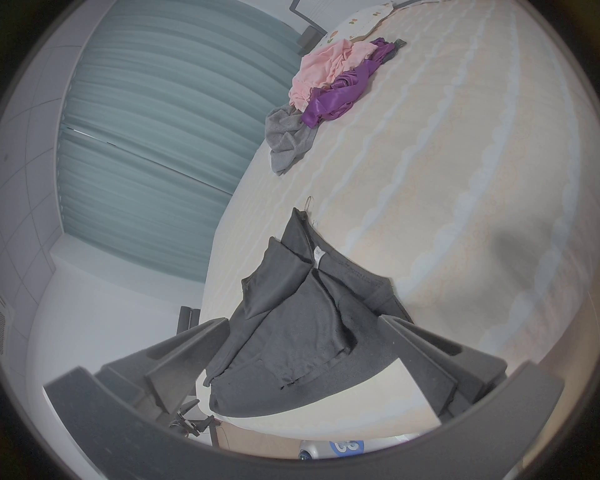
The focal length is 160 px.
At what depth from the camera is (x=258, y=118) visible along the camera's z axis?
1.241 meters

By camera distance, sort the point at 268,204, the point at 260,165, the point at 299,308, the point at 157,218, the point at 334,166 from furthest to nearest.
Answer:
the point at 157,218 → the point at 260,165 → the point at 268,204 → the point at 334,166 → the point at 299,308

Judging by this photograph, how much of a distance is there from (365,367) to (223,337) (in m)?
0.115

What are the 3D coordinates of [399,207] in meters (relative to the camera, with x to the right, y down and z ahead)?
(0.097, -0.032, 0.140)

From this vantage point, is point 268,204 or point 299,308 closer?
point 299,308

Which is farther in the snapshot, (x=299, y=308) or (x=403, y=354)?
(x=299, y=308)

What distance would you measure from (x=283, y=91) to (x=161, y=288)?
289.7 centimetres

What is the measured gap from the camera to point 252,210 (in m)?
0.549

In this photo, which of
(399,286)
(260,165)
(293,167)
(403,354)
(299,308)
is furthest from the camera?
(260,165)

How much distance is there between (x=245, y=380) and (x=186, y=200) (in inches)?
73.88

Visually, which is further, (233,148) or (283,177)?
(233,148)

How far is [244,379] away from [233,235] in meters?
0.554

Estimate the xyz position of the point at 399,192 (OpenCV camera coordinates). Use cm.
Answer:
(10.1, -4.7, 14.3)

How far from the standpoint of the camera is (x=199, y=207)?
1.628m

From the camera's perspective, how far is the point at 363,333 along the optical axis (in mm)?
121

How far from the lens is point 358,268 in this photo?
0.158m

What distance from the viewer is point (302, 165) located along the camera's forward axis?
1.122ft

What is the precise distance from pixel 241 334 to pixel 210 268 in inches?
33.99

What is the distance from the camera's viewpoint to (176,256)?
6.414 feet

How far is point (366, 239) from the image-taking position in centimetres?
16.2

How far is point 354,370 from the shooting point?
11.2 cm

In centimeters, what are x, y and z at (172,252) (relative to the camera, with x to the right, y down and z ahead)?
(-179.6, 18.0, 190.0)

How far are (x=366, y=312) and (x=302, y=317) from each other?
82 mm
